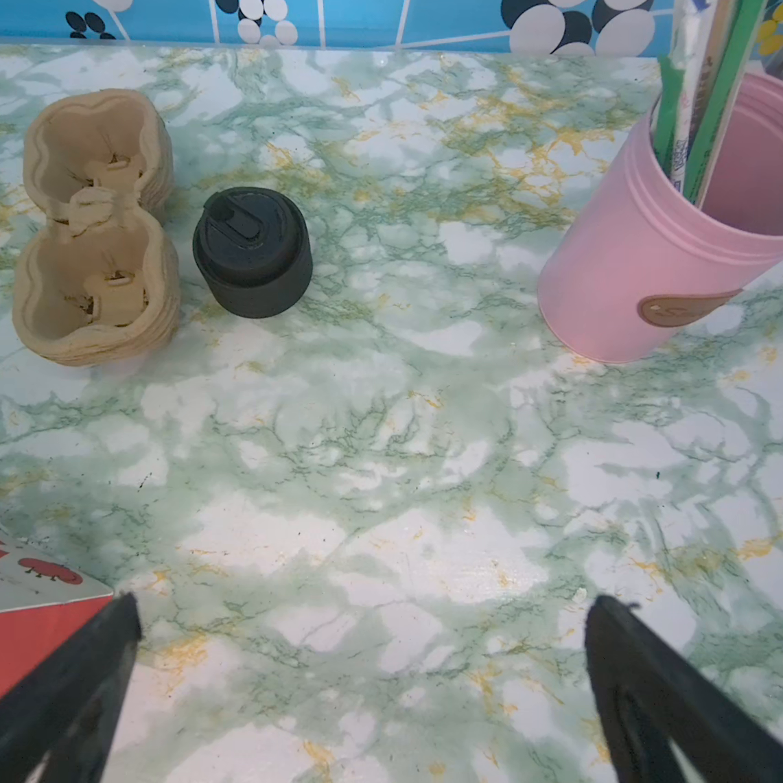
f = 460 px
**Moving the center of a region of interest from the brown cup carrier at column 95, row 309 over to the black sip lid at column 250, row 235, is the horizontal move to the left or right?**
Right.

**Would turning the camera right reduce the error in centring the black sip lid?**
No.

